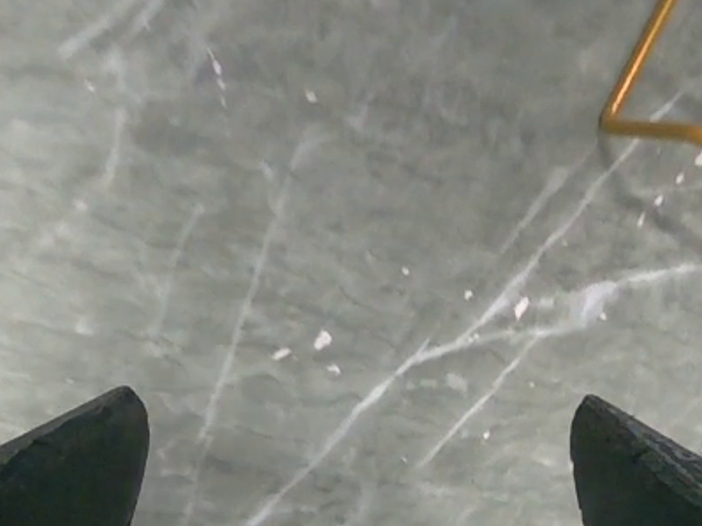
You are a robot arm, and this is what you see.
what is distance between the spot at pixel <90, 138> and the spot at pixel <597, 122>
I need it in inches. About 6.0in
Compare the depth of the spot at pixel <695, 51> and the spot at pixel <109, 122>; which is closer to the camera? The spot at pixel <109, 122>
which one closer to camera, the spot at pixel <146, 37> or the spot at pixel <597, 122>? The spot at pixel <146, 37>
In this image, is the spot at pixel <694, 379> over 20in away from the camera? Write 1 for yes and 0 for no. 0
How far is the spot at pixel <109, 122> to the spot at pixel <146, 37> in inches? About 0.9in
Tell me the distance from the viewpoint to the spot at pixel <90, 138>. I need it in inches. About 8.1in
